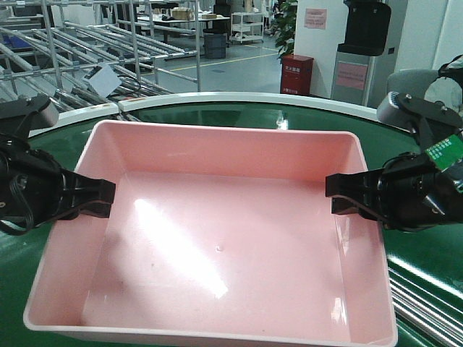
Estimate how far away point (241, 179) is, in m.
0.509
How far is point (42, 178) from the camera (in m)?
0.328
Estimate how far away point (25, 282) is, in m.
0.709
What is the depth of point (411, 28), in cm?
321.7
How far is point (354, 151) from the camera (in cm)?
42.9
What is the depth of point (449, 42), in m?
2.857
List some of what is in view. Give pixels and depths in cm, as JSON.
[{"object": "pink plastic bin", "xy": [214, 234], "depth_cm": 45.9}, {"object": "white outer conveyor rim", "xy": [354, 107], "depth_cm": 159.6}, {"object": "grey armchair", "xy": [415, 82], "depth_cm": 209.5}, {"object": "metal roller rack", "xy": [57, 57], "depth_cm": 219.7}, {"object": "white grey box device", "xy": [102, 76], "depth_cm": 199.3}, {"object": "black water dispenser stand", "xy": [353, 66], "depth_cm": 327.9}]
